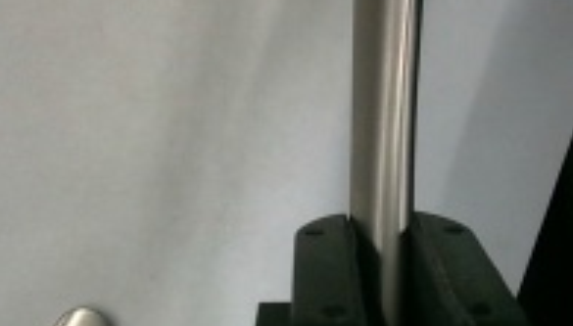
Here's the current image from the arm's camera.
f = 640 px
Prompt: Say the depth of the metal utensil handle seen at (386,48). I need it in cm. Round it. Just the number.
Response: 9

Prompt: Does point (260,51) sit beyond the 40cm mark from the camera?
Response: no

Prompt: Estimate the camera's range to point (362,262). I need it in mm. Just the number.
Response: 89

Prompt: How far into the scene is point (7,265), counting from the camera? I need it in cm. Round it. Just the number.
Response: 14

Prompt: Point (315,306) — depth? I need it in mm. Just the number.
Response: 72

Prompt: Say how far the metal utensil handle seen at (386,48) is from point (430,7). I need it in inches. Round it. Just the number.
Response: 3

